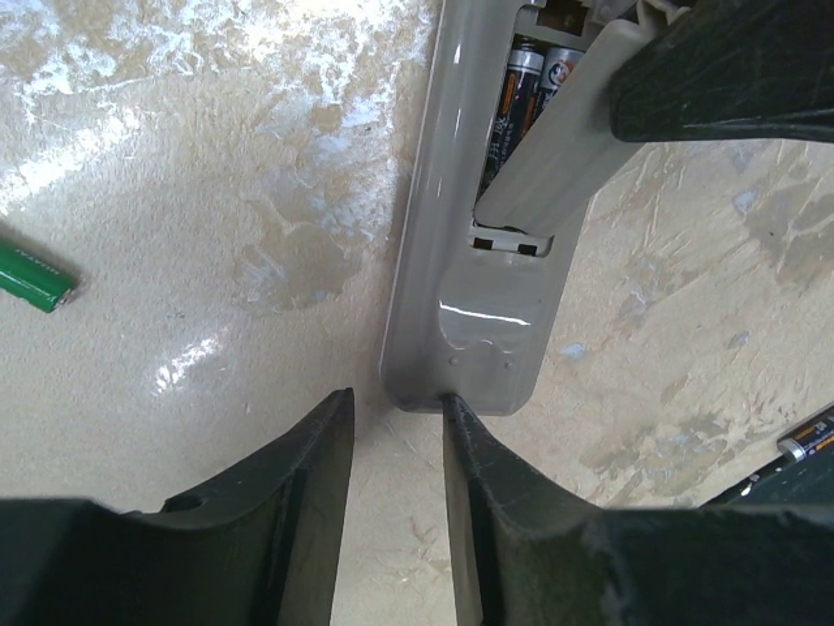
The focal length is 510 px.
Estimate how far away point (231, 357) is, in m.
0.150
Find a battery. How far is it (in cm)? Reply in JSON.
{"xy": [516, 104], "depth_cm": 12.0}
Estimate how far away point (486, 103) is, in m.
0.117
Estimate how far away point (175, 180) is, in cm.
13.0
